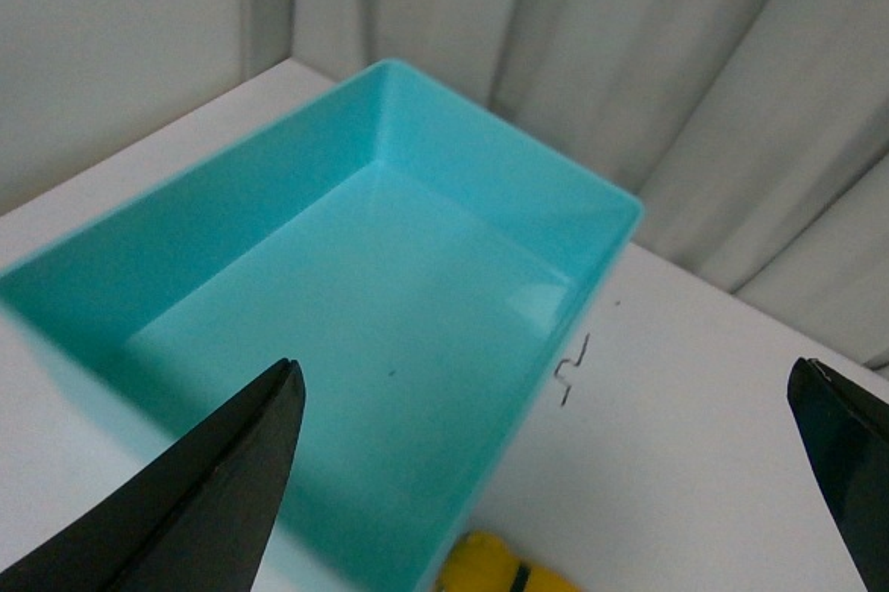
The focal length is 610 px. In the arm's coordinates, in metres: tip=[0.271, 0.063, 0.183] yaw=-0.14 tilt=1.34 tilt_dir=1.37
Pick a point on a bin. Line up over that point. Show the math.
Bin: at (601, 208)
Spot straight below the gripper: below the image
Offset right in the image ≈ 0.139 m
Offset up in the image ≈ 0.291 m
Image right, in the arm's axes = (cos(yaw), sin(yaw)) = (cos(-0.14), sin(-0.14)) = (0.990, -0.140)
Image up, in the arm's axes = (-sin(yaw), cos(yaw)) = (0.140, 0.990)
Move = offset right · image right + offset up · image up = 0.139 · (0.990, -0.140) + 0.291 · (0.140, 0.990) = (0.178, 0.269) m
Target = tip + move = (0.271, 0.063) + (0.178, 0.269) = (0.449, 0.332) m
Length of the move = √(0.178² + 0.269²) = 0.323 m
Lined up before the move (within 0.02 m)? 0.323 ≥ 0.02, so no
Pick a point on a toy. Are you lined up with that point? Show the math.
Toy: at (499, 568)
Spot straight below the gripper: below the image
Offset right in the image ≈ 0.081 m
Offset up in the image ≈ 0.057 m
Image right, in the arm's axes = (cos(yaw), sin(yaw)) = (cos(-0.14), sin(-0.14)) = (0.990, -0.140)
Image up, in the arm's axes = (-sin(yaw), cos(yaw)) = (0.140, 0.990)
Move = offset right · image right + offset up · image up = 0.081 · (0.990, -0.140) + 0.057 · (0.140, 0.990) = (0.088, 0.045) m
Target = tip + move = (0.271, 0.063) + (0.088, 0.045) = (0.359, 0.108) m
Length of the move = √(0.088² + 0.045²) = 0.099 m
Lined up (within 0.02 m)? 0.099 ≥ 0.02, so no
